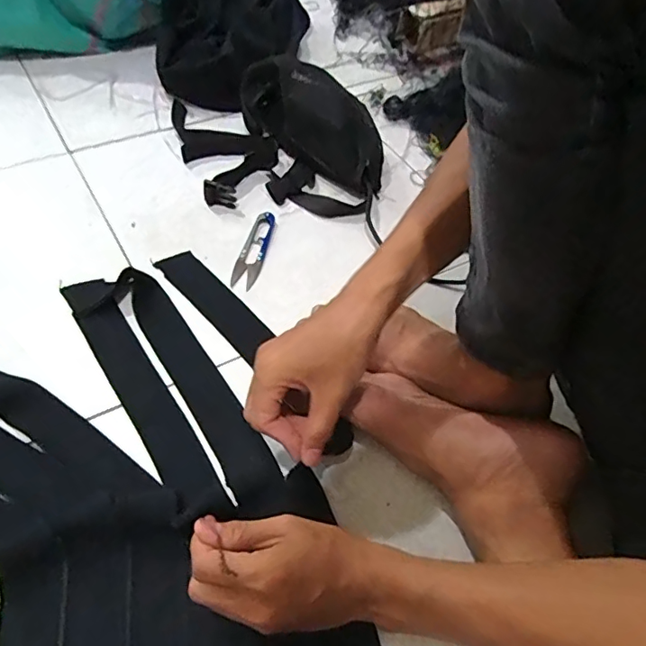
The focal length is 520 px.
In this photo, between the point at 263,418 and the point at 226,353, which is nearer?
the point at 263,418

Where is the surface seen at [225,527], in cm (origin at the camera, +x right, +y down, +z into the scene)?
(-6.8, 14.2, 35.4)

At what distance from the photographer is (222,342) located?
0.527m

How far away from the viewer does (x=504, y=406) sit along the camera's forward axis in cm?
44.2

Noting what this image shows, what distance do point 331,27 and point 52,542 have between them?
938 mm

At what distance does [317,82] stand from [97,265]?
1.205 feet

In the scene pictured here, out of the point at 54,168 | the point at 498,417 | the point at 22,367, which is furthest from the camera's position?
the point at 54,168

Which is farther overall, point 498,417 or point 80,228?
point 80,228

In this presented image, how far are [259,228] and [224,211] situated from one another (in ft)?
0.180

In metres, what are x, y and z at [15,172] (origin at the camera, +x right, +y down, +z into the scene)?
(-0.386, -0.187, 0.670)

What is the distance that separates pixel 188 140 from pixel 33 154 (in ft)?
0.650

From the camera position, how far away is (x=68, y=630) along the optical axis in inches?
13.91

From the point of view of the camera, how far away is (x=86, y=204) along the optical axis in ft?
2.101

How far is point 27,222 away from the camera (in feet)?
2.027

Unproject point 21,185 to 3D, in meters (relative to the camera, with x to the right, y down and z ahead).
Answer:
(-0.373, -0.169, 0.658)

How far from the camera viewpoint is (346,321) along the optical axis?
14.63 inches

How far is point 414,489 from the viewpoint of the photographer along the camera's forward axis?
44.4 cm

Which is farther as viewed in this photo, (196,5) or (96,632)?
(196,5)

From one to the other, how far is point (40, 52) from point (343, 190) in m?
0.544

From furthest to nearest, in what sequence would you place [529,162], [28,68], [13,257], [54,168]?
[28,68]
[54,168]
[13,257]
[529,162]

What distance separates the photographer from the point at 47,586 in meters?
0.364

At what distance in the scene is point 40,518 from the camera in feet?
1.281

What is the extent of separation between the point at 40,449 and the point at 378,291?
31.6 cm
